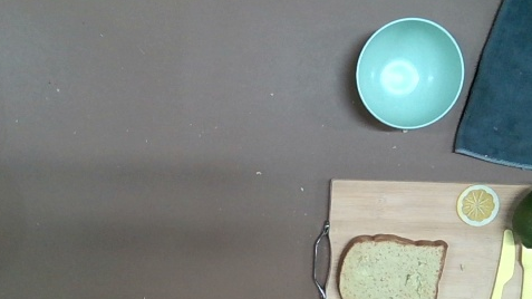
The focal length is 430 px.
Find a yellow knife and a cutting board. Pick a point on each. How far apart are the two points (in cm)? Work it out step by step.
Yellow knife: pixel (506, 263), depth ≈ 60.4 cm
Cutting board: pixel (417, 211), depth ≈ 59.3 cm
Gap across the image ≈ 15.0 cm
Depth gap = 60.4 - 59.3 = 1.1 cm
Total distance = sqrt(gap across the image^2 + depth gap^2) = sqrt(15.0^2 + 1.1^2) = 15.0 cm
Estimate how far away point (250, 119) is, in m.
0.584
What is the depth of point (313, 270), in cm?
61.5
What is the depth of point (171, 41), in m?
0.567
